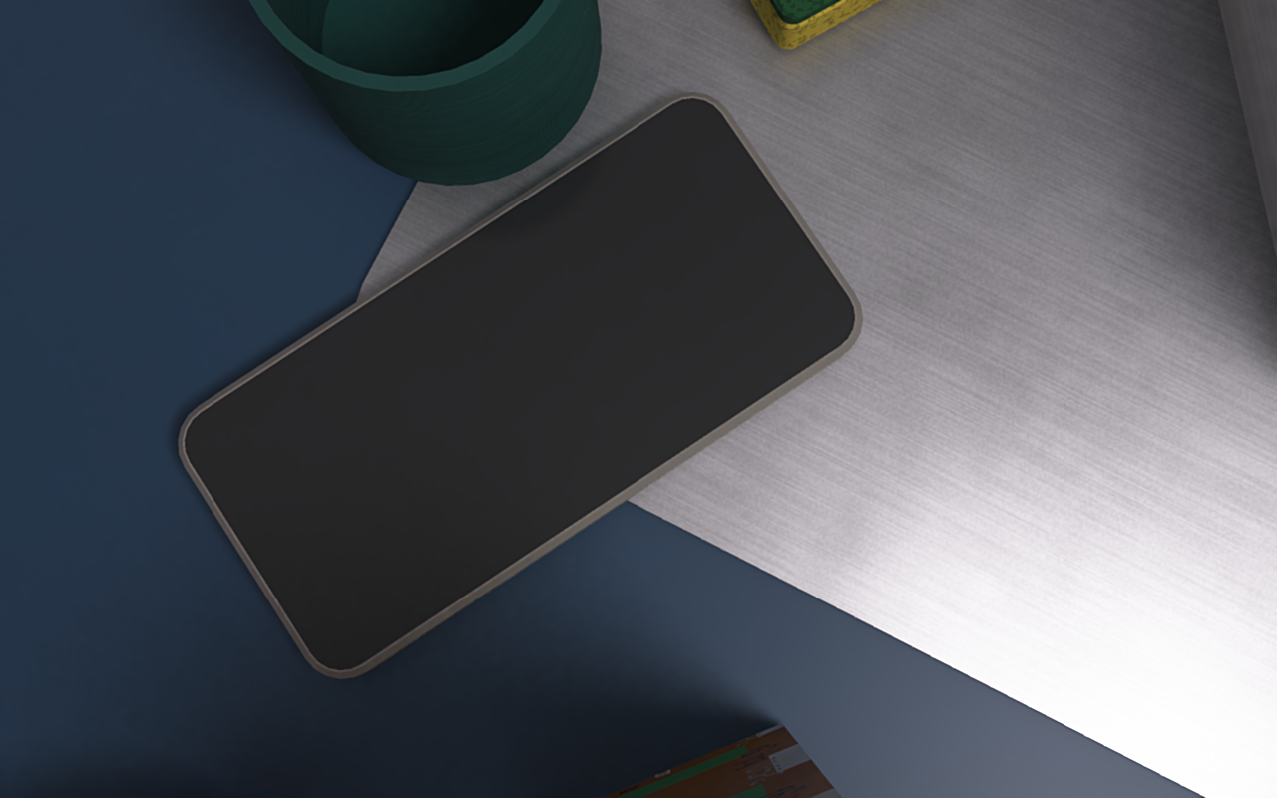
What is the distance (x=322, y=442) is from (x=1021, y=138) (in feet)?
0.596

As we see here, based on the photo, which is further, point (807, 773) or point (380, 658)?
point (380, 658)

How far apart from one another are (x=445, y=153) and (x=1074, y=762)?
0.662 feet

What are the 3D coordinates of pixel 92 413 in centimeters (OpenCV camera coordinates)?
(-13.2, 0.3, 41.8)

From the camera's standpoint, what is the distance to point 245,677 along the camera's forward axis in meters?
0.410

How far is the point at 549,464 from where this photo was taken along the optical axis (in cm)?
40.2

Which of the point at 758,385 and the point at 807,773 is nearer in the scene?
the point at 807,773

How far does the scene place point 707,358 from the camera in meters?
0.404

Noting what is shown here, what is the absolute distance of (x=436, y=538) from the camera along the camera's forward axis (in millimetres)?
401

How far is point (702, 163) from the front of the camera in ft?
1.344

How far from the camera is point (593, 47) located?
15.73 inches

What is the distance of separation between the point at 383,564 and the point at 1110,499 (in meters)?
0.171

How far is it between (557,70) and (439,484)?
10.0cm

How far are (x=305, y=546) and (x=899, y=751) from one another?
0.146 m

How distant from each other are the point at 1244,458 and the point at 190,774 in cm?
25.9

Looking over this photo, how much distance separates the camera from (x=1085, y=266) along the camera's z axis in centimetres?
41.3

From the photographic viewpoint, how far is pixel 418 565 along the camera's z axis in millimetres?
400

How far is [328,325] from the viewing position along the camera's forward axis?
0.408 metres

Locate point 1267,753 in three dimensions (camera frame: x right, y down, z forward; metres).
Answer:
(0.145, 0.082, 0.399)

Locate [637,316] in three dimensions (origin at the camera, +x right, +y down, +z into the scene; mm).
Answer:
(0, -19, 406)

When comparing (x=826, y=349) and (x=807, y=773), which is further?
(x=826, y=349)
